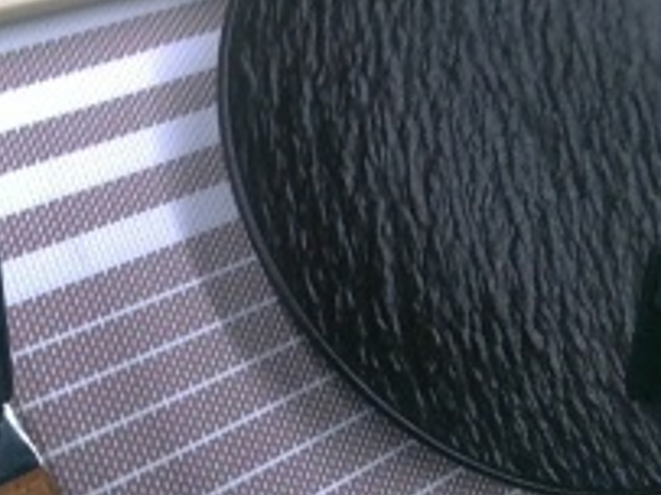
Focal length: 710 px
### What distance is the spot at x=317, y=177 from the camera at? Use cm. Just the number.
19.4

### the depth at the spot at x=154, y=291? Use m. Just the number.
0.184

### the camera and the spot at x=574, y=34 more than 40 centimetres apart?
no

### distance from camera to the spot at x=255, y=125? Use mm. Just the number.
185

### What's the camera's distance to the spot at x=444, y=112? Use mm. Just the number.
222

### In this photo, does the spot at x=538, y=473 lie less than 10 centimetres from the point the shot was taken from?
no

